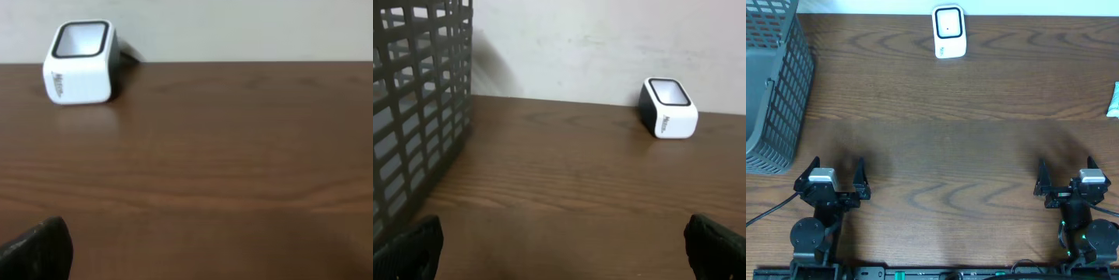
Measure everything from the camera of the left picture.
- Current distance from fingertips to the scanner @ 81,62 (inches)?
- 16.4 inches
